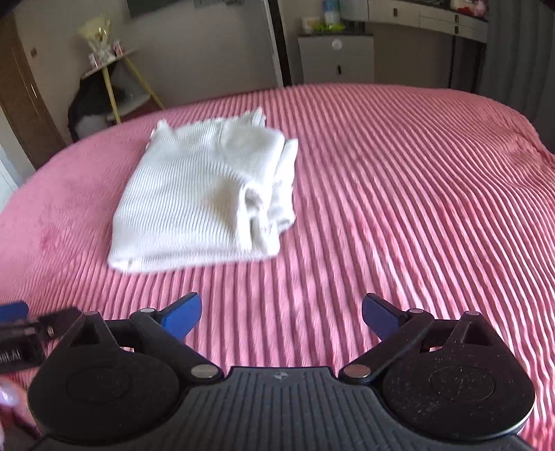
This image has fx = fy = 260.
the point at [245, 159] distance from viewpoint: 27 centimetres.
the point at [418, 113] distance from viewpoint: 39 centimetres.
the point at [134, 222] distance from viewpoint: 24 centimetres.
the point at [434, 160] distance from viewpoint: 31 centimetres.
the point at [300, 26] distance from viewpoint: 124 centimetres.
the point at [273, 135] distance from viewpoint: 30 centimetres.
